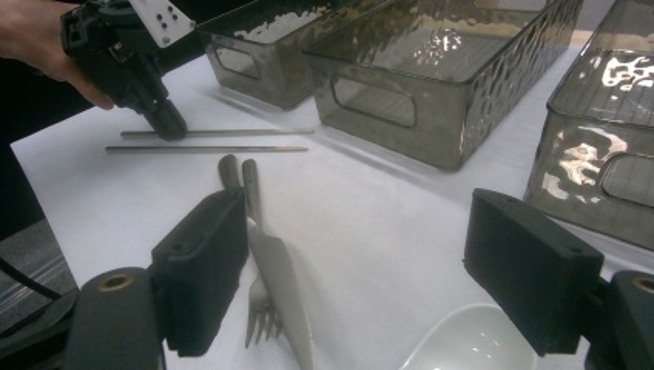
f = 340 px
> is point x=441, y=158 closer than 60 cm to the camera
Yep.
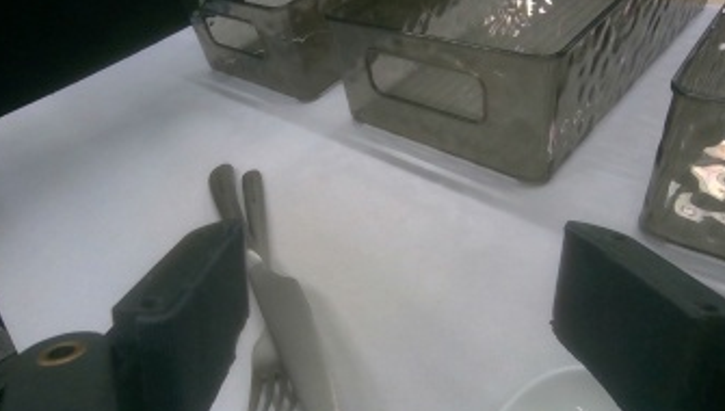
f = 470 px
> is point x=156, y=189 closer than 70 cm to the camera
Yep.
